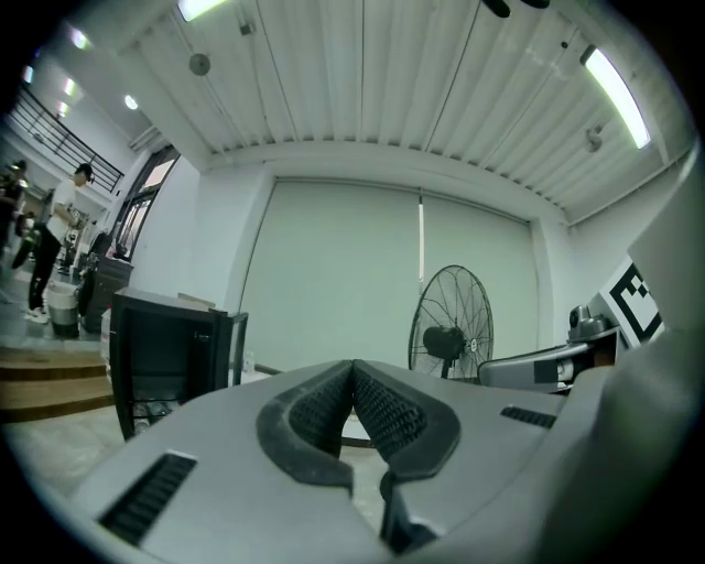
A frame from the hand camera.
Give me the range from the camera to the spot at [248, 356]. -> Around 144 centimeters.
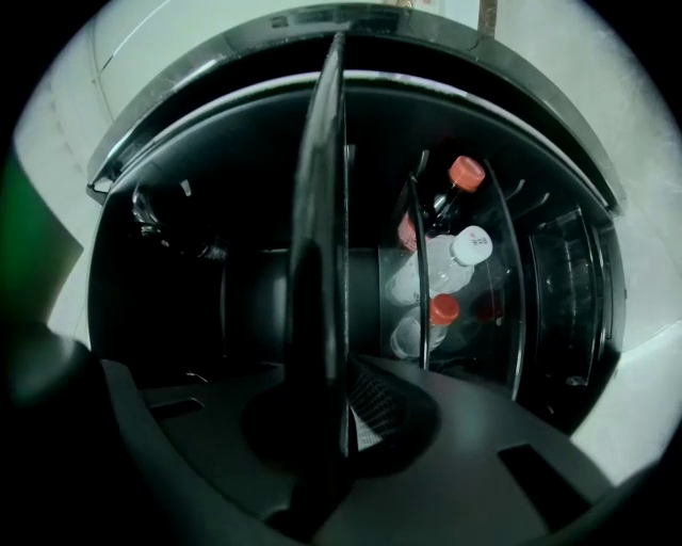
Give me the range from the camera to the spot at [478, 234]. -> Around 11 centimeters.
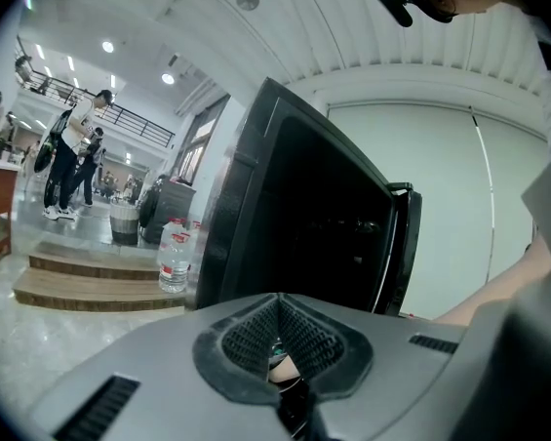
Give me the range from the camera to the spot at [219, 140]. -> Around 273 centimeters.
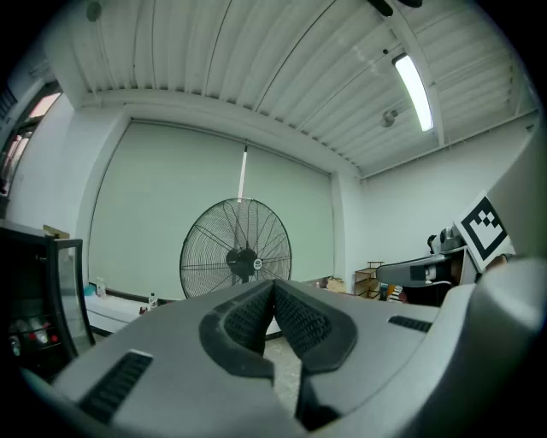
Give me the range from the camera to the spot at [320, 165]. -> Around 243 centimeters.
